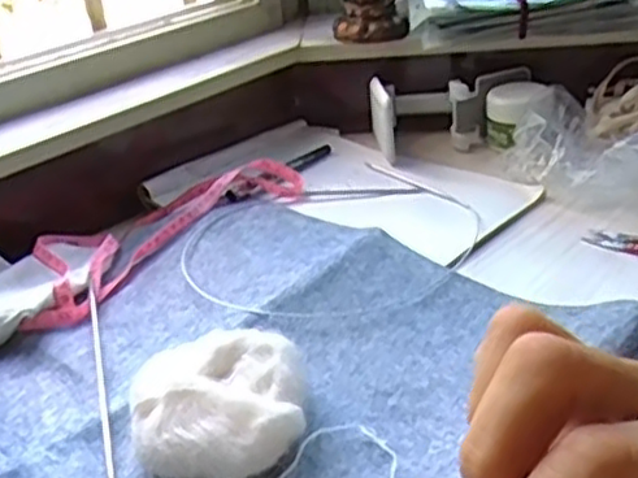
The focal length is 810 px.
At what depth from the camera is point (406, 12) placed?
0.81m

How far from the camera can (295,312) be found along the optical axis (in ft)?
1.80

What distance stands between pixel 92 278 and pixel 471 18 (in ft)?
1.37

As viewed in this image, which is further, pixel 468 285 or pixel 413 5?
pixel 413 5

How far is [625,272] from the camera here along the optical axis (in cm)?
58.4

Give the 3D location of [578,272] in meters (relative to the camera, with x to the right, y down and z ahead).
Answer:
(0.191, 0.024, 0.593)

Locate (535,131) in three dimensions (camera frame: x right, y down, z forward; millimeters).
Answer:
(189, -93, 701)

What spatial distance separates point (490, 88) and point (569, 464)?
67.4cm

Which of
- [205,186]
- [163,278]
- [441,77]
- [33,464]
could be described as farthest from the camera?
[441,77]

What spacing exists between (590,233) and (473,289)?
0.12m

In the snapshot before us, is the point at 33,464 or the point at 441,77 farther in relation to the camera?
the point at 441,77

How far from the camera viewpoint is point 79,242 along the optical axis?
68.1 centimetres

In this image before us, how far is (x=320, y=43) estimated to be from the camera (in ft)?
2.72

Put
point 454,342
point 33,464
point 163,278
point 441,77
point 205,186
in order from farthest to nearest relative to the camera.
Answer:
point 441,77, point 205,186, point 163,278, point 454,342, point 33,464

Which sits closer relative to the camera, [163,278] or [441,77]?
[163,278]

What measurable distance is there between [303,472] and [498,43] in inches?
19.93

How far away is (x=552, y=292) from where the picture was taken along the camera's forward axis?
58.1 cm

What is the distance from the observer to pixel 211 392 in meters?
0.43

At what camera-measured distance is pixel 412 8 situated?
785mm

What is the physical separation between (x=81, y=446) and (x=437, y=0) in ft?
1.72

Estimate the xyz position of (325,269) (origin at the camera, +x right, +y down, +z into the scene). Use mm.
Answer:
(5, 22, 585)

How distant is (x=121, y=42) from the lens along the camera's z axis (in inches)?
30.66

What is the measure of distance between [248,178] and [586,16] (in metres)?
0.35
